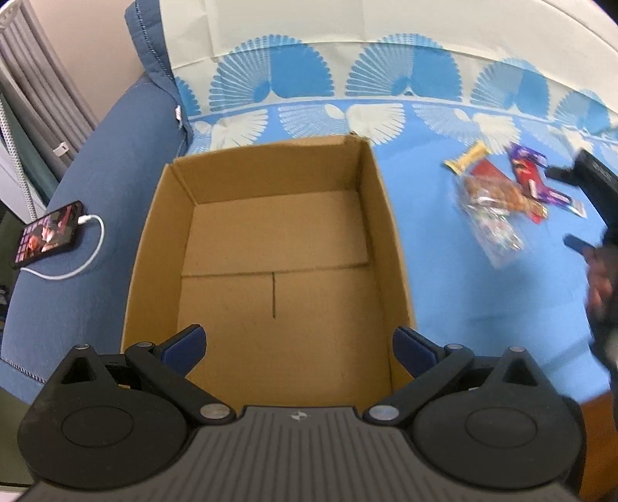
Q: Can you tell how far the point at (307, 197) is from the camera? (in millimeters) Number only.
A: 430
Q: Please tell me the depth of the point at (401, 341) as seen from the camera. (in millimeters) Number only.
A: 125
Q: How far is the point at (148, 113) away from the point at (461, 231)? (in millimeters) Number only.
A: 607
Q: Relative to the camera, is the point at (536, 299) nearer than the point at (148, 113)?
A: yes
